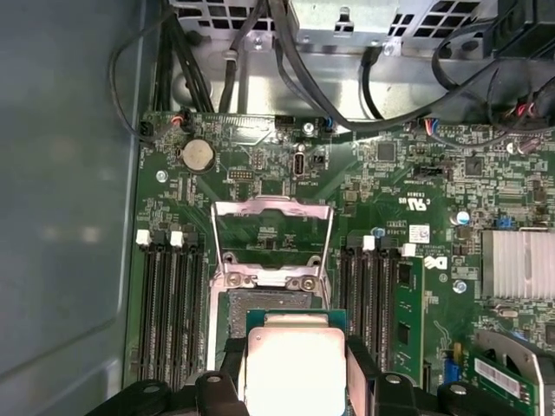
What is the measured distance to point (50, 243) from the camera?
0.472 feet

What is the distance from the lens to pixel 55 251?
148mm

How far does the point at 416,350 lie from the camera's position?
0.187 metres

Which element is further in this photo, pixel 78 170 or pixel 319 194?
pixel 319 194

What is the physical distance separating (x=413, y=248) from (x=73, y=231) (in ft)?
0.589

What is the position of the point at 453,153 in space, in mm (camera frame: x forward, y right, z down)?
(225, 118, -38)

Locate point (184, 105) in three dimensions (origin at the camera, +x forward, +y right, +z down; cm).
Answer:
(24.5, -6.5, -7.6)

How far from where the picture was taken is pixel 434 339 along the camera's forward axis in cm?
21.6

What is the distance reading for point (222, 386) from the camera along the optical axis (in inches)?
3.95

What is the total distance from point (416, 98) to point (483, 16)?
2.33 inches

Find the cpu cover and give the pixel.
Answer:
[272, 204]

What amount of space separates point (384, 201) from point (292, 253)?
0.068 m

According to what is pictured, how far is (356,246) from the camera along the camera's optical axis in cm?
21.1

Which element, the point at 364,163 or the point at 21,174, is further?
the point at 364,163

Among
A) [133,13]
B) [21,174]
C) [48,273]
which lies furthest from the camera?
[133,13]

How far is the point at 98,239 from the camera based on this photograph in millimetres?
184

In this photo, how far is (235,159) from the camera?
225 mm

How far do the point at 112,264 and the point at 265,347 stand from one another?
0.110m
